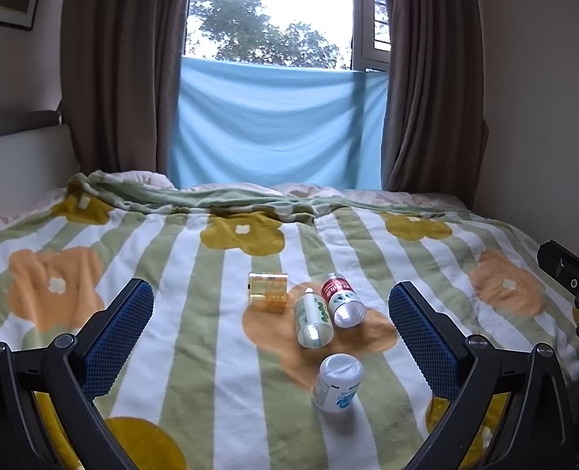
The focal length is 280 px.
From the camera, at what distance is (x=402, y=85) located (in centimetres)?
111.2

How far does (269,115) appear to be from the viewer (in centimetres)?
120.6

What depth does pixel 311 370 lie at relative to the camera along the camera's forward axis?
44.2 centimetres

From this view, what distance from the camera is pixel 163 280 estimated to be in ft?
2.031

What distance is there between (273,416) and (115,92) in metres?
1.244

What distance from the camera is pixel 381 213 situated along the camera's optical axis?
0.985 metres

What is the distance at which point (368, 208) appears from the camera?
3.455 feet

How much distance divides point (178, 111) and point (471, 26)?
1.510 meters

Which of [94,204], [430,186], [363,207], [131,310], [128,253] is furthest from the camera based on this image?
[430,186]

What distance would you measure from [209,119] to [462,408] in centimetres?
130.7

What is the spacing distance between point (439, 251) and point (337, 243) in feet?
1.065

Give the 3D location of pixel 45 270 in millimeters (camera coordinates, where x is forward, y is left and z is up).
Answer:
(465, 552, -101)

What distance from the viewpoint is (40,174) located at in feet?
2.339

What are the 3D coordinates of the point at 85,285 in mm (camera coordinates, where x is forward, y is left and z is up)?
(488, 434, -122)

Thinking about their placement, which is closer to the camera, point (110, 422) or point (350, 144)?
point (110, 422)

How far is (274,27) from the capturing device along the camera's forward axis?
1110mm

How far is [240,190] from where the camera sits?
1027mm

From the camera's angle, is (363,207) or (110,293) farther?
(363,207)

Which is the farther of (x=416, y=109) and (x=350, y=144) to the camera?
(x=350, y=144)

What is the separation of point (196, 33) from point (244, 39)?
0.243 m

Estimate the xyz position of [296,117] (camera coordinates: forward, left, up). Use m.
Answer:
(1.232, -0.038, 0.544)

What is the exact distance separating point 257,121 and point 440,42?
38.94 inches

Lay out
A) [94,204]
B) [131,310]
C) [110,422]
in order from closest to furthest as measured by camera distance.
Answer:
[131,310] → [110,422] → [94,204]
